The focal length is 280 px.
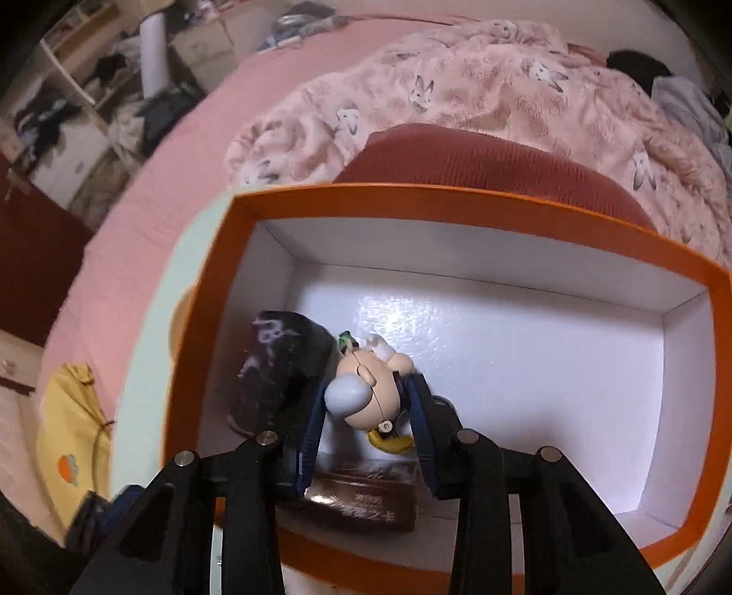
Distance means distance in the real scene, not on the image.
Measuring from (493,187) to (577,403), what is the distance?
14.5 cm

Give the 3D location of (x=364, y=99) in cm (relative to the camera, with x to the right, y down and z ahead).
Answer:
(-0.3, -37.7, 39.9)

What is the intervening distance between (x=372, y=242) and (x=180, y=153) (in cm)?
78.5

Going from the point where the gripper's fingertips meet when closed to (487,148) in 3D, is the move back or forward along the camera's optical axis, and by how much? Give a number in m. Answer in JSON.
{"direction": "forward", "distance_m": 0.041}

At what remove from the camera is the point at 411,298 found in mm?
138

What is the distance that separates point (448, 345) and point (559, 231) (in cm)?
7.2

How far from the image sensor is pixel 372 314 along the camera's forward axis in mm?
140

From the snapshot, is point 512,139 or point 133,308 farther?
point 133,308

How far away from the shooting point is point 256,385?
10.2cm

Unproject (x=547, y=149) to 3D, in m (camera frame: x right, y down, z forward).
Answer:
(0.252, -0.224, 0.282)

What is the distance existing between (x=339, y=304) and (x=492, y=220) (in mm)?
86

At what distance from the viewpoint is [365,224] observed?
109mm

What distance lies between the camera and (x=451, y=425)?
0.082m

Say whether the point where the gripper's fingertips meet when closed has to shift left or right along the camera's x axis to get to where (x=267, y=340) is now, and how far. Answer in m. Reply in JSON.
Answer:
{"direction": "left", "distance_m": 0.040}

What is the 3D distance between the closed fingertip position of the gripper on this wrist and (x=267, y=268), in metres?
0.078

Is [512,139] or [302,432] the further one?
[512,139]

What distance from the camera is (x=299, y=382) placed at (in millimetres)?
109

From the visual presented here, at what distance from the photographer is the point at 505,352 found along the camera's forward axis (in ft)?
0.398

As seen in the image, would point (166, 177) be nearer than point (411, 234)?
No

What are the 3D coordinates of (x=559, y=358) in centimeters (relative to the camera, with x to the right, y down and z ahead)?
(9.5, 2.3, 11.4)

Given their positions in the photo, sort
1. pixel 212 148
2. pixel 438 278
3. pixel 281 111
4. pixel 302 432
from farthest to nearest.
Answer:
1. pixel 212 148
2. pixel 281 111
3. pixel 438 278
4. pixel 302 432

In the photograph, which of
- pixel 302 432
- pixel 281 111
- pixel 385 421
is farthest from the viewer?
pixel 281 111

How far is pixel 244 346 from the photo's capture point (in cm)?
12.6

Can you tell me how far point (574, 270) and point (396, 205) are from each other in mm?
83

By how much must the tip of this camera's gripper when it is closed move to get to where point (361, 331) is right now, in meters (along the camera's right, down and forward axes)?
(-0.003, -0.026, 0.010)

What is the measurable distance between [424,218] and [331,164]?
1.104 ft

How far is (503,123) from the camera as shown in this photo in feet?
0.984
